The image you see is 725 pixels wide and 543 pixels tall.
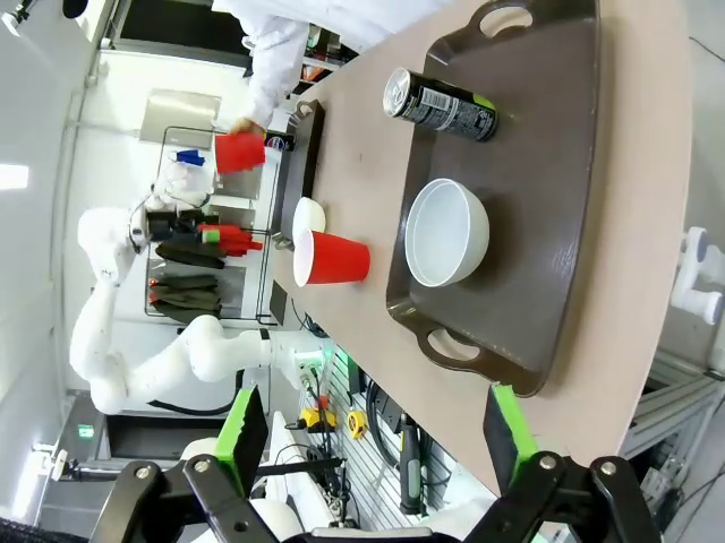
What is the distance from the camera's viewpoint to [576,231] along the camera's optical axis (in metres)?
0.321

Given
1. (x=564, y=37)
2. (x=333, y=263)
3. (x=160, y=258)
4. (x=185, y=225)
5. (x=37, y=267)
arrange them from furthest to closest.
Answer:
(x=160, y=258), (x=37, y=267), (x=185, y=225), (x=333, y=263), (x=564, y=37)

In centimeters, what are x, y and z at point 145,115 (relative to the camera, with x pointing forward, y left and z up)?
(388.7, 249.3, 184.8)

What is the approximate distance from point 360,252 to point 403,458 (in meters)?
0.387

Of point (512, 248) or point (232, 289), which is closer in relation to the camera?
point (512, 248)

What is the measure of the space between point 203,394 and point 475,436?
5.059 metres

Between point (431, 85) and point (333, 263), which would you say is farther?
point (333, 263)

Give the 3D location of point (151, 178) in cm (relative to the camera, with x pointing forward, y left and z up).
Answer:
(405.5, 241.8, 114.4)

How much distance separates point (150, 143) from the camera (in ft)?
13.046

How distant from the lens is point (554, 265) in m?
0.341

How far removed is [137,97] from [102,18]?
3.778 ft

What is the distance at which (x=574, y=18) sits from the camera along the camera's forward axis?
0.309 metres

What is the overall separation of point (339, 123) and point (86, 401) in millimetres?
5283

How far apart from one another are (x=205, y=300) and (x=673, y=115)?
4974mm

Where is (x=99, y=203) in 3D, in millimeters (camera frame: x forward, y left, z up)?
(3856, 3001, 867)

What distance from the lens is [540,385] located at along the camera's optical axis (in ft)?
1.050

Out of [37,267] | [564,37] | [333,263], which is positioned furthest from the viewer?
[37,267]

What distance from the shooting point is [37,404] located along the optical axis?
10.185 ft

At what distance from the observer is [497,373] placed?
1.222 ft

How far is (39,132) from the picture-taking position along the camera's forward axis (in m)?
2.724

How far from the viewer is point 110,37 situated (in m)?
3.491

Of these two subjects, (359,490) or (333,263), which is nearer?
(333,263)

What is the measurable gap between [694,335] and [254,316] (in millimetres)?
4900
